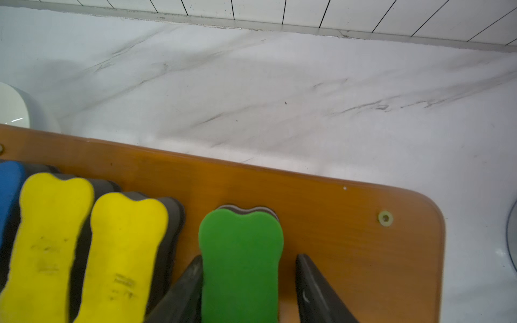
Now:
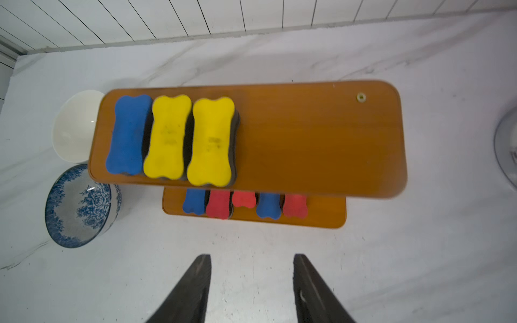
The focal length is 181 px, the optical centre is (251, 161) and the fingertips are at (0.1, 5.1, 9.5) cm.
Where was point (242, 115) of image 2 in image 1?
[188, 210]
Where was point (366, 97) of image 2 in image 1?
[393, 219]
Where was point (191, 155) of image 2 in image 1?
[79, 305]
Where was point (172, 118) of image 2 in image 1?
[54, 223]
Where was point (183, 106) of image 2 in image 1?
[76, 203]
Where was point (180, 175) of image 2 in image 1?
out of view
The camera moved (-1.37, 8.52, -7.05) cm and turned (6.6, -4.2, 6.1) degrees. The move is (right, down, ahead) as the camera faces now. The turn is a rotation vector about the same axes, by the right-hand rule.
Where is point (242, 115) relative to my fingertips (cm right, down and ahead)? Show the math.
In image 1: (188, 210)
Lens distortion: small
Corrected for the turn = (188, 210) rotated by (-6.6, 4.2, -6.1) degrees = (207, 238)
Parallax in y = 238 − 115 = 123 px
Pixels from centre = 238 − 161 = 77 px
Depth = (focal length × move down − pixels from centre × move ahead) / parallax = (181 × 8.52 − 77 × (-7.05)) / 123 = (1542.12 − (-542.85)) / 123 = 2084.97 / 123 = 17.0 cm
Right of the camera ≈ -0.9 cm
Down from the camera ≈ -4.1 cm
From the fingertips = (right, down, depth) − fingertips = (-0.9, -4.1, 17.0) − (0.1, 5.1, 9.5) = (-1.0, -9.2, 7.5) cm
Is that point where the fingertips would close? no
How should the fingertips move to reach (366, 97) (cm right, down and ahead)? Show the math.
In image 1: (393, 219)
Lens distortion: small
Corrected for the turn = (393, 219) rotated by (-6.6, 4.2, -6.1) degrees = (430, 230)
Parallax in y = 230 − 97 = 133 px
Pixels from centre = 230 − 161 = 69 px
Depth = (focal length × move down − pixels from centre × move ahead) / parallax = (181 × 8.52 − 69 × (-7.05)) / 133 = (1542.12 − (-486.45)) / 133 = 2028.57 / 133 = 15.3 cm
Right of the camera ≈ 9.7 cm
Down from the camera ≈ -5.1 cm
From the fingertips = (right, down, depth) − fingertips = (9.7, -5.1, 15.3) − (0.1, 5.1, 9.5) = (9.6, -10.2, 5.8) cm
Is that point where the fingertips would close? no
